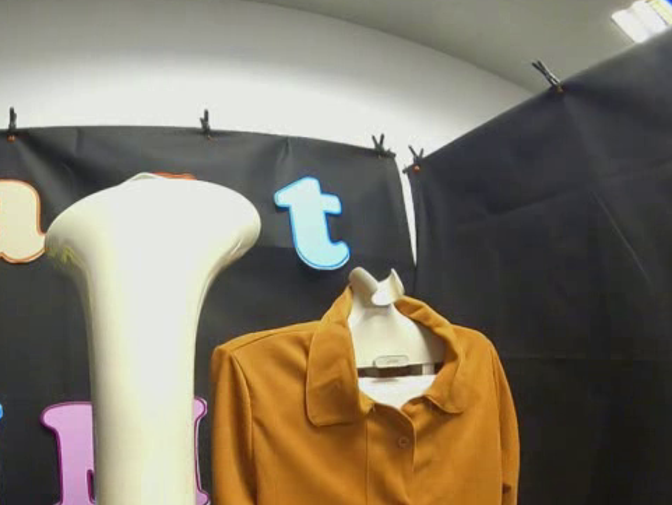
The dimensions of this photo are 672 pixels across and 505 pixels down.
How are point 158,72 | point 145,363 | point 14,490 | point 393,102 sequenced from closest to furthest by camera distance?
point 145,363 < point 14,490 < point 158,72 < point 393,102

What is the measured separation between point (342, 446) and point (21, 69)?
1317 mm

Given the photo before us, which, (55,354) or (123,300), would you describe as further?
(55,354)

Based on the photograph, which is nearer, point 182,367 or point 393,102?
point 182,367

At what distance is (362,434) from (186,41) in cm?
144.1

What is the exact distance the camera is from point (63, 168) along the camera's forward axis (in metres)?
0.933

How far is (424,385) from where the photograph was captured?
0.540 metres

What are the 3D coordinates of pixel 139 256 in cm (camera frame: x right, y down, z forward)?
(-6.2, 0.0, 13.7)

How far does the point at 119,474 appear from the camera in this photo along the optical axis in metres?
0.099

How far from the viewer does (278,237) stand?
1.162 metres

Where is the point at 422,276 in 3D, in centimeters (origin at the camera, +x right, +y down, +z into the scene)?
(26.9, 7.1, 139.4)

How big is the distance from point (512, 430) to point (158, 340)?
609mm

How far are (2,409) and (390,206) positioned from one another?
1.236 meters

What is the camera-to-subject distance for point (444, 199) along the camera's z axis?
140.6 centimetres

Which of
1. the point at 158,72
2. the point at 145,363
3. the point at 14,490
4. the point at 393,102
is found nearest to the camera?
the point at 145,363

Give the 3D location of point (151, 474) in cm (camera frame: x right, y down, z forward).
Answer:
(-4.6, 6.8, 10.1)

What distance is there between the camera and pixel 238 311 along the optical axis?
3.371 feet

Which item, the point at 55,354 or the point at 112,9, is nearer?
the point at 55,354

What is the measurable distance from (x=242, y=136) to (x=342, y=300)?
84.0 cm

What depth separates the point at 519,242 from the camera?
1.112 meters

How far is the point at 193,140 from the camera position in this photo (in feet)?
3.777

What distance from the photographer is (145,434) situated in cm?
10.7

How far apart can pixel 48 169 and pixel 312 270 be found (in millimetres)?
710
